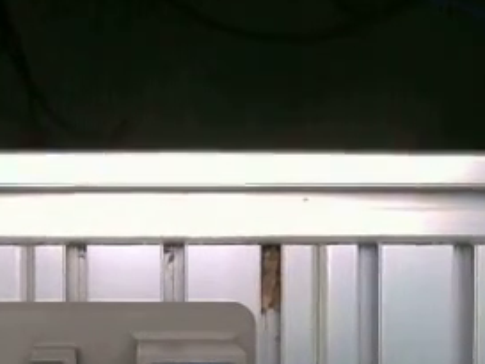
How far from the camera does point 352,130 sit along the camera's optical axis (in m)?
1.154

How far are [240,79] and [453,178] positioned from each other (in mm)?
856

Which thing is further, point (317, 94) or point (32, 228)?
point (317, 94)

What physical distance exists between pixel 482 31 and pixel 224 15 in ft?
1.351

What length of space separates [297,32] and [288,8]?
0.136 ft

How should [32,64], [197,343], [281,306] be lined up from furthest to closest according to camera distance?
[32,64]
[281,306]
[197,343]

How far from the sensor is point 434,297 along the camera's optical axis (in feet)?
0.971

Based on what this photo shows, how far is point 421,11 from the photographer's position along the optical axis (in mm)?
1182

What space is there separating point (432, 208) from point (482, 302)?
4.4cm

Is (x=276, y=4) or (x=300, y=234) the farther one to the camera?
(x=276, y=4)

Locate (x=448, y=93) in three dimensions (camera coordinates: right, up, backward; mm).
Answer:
(323, 138, -1179)

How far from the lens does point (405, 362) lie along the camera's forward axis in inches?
11.50

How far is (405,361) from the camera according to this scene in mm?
292

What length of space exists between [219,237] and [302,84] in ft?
2.903

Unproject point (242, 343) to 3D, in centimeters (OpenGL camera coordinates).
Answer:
(0.0, -6.4, -27.6)

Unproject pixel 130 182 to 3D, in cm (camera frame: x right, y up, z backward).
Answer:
(-4.6, 0.0, -28.4)

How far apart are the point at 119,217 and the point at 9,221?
0.147 feet

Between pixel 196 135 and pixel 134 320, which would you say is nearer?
pixel 134 320

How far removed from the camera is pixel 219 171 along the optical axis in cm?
28.8

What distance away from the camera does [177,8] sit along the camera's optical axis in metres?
1.131

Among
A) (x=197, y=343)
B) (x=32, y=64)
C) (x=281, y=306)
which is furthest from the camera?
(x=32, y=64)

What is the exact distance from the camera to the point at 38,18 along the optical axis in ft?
3.622

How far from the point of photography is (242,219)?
28.9 cm
